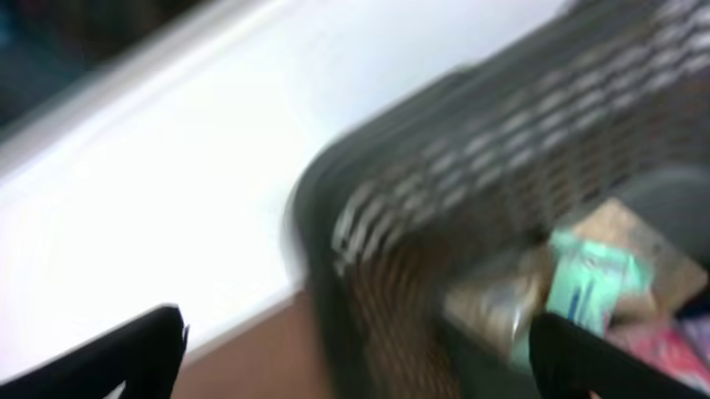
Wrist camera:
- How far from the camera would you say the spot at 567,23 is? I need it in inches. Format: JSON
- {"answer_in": 10}
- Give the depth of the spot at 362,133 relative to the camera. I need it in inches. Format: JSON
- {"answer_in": 12}
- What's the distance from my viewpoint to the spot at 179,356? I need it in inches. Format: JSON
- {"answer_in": 4}
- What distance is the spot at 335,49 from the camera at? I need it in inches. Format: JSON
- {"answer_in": 14}
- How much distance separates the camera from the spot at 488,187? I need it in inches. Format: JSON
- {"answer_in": 14}
